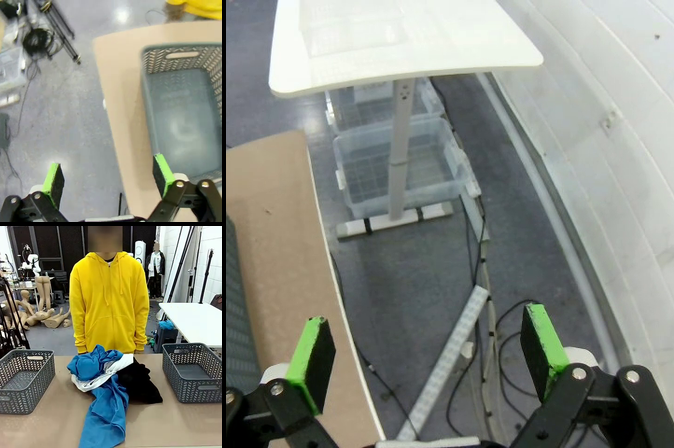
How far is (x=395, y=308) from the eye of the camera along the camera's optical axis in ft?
4.190

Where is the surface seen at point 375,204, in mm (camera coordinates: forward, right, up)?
(1356, -305, 78)

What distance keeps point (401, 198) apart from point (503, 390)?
83.9cm

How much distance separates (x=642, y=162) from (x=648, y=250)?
1.027 ft

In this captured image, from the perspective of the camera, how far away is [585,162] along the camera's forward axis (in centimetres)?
129.7

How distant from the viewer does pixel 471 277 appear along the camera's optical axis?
1.380 m

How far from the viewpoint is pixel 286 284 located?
394mm

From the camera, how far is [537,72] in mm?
1441

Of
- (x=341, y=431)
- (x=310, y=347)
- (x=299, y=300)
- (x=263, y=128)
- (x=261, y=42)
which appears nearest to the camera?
(x=310, y=347)

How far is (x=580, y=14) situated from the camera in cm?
104.5

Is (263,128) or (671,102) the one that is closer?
(671,102)

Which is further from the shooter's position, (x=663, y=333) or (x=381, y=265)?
(x=381, y=265)

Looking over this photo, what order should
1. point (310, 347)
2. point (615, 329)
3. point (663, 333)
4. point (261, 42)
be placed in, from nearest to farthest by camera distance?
point (310, 347), point (663, 333), point (615, 329), point (261, 42)

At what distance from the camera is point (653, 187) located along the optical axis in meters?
0.982

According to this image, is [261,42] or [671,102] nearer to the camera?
[671,102]

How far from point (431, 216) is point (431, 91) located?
26.78 inches

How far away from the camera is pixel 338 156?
1.373 metres

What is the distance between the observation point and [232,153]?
0.461 meters

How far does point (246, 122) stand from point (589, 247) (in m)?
1.824

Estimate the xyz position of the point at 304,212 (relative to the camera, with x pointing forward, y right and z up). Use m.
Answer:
(0.439, -0.199, 0.017)

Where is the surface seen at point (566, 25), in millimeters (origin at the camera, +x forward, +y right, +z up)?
(1148, 468, 799)

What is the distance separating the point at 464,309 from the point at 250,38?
227.3 cm

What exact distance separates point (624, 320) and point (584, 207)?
51.0 cm
